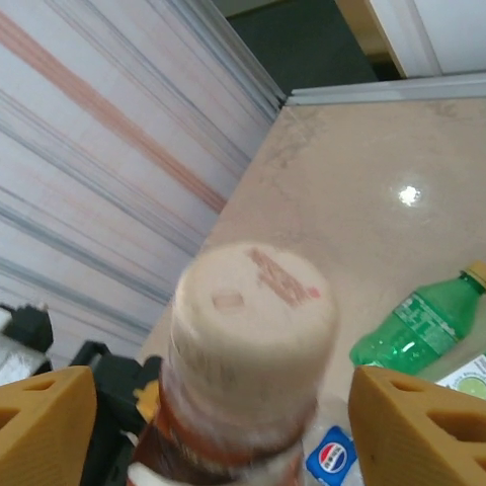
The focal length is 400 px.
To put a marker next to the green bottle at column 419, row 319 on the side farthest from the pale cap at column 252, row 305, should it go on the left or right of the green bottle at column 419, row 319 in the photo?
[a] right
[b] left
a
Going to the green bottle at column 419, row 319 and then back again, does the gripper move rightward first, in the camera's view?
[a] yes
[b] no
a
